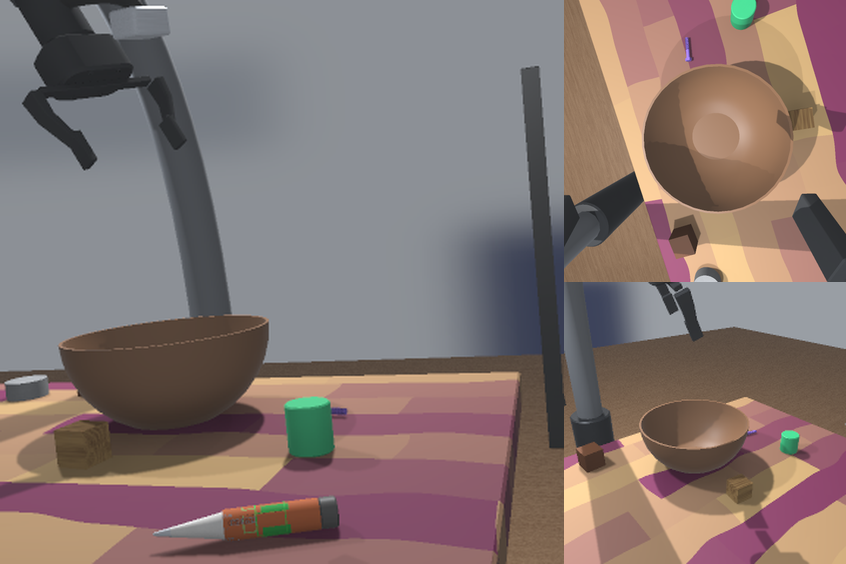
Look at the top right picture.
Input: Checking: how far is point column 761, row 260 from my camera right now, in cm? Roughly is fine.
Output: ~36 cm.
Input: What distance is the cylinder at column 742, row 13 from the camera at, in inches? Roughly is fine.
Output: ~11 in.
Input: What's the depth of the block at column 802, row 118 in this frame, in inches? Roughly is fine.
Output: ~12 in.
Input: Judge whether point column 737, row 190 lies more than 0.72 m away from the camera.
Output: No.
